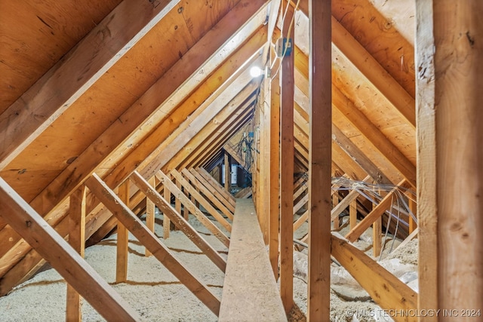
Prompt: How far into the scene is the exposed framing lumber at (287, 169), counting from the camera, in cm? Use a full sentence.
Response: Looking through the camera, the exposed framing lumber at (287, 169) is about 197.3 cm away.

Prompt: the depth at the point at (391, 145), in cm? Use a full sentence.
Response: In camera coordinates, the point at (391, 145) has a depth of 253.2 cm.

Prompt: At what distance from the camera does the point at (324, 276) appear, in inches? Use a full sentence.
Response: Along the camera's viewing axis, the point at (324, 276) is 52.4 in out.

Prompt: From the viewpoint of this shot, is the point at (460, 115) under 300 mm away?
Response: no

